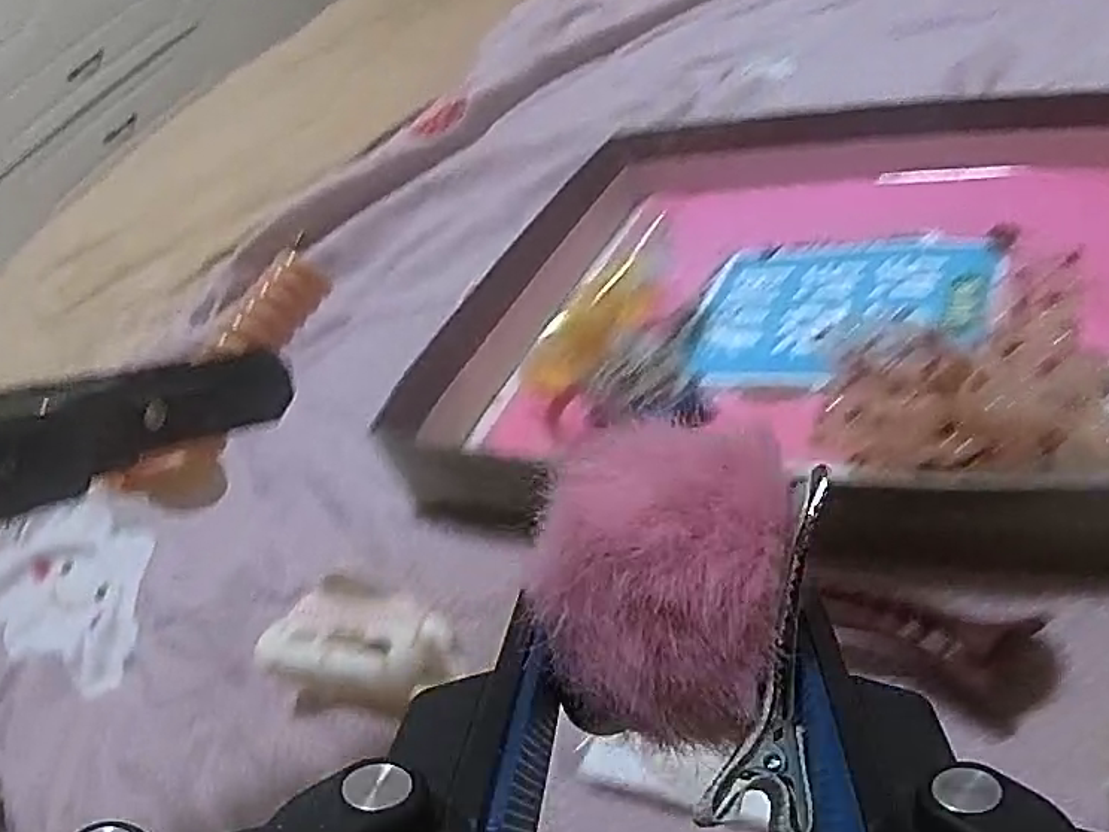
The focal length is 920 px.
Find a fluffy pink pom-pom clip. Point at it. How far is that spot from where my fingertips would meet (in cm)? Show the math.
Where the fingertips would meet: at (676, 641), depth ≈ 12.9 cm
Fluffy pink pom-pom clip: at (664, 541), depth ≈ 10.1 cm
Ahead = object depth - fingertip depth = 10.1 - 12.9 = -2.8 cm
Right of the fingertips ≈ -0.2 cm
Down from the fingertips ≈ -2.0 cm
Straight-line distance = sqrt(ahead^2 + right^2 + down^2) = sqrt((-2.8)^2 + (-0.2)^2 + (-2.0)^2) = 3.4 cm
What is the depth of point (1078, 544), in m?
0.220
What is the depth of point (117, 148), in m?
2.027
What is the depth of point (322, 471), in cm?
37.7
